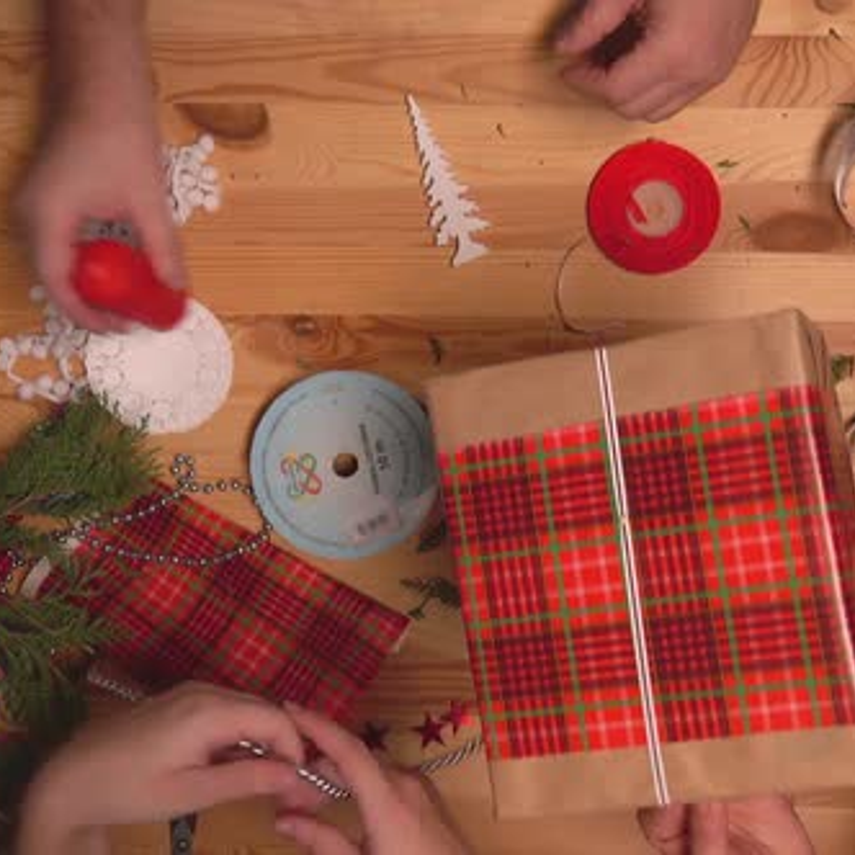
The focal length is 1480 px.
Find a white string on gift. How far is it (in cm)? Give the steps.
Position in the image: (632, 580)
Edge pixels: (596, 348), (663, 802)
Size in pixels = √((663 - 596)² + (802 - 348)²) = 459 px
True size ≈ 20.2 cm
Depth = focal length × true size / size in pixels = 1480 × 20.2 / 459 = 65.1 cm
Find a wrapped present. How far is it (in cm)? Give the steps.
Position in the image: (663, 570)
Edge pixels: (606, 348), (719, 797)
Size in pixels = √((719 - 606)² + (797 - 348)²) = 463 px
True size ≈ 20.3 cm
Depth = focal length × true size / size in pixels = 1480 × 20.3 / 463 = 64.9 cm
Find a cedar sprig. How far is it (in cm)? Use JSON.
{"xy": [21, 526], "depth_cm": 96.8}
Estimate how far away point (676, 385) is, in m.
0.642
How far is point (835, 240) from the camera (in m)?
0.948
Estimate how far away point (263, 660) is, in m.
0.959
